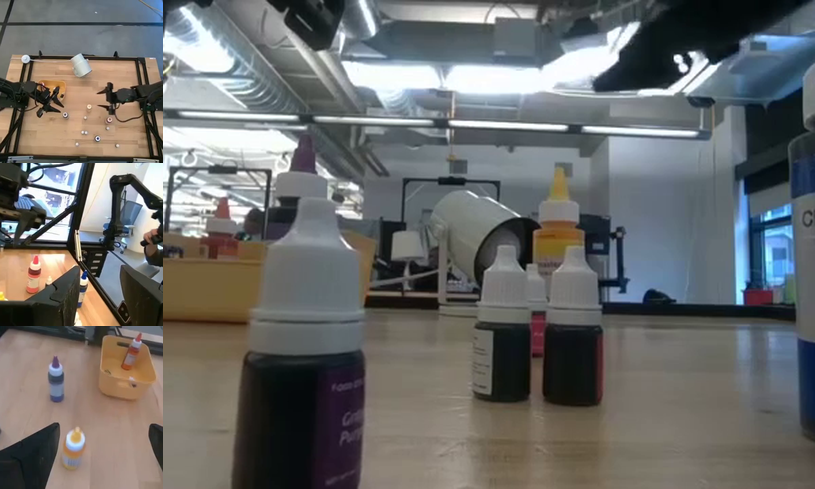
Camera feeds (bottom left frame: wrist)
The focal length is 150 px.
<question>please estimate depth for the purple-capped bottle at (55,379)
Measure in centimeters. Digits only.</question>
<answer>30.9</answer>
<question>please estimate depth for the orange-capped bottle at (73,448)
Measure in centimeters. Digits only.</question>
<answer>20.6</answer>
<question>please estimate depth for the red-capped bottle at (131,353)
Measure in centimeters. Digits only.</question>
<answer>42.4</answer>
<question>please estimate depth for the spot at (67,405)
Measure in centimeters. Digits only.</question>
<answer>35.7</answer>
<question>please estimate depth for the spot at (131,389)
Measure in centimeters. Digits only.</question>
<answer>35.6</answer>
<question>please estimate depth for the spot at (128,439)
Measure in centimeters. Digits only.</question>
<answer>32.0</answer>
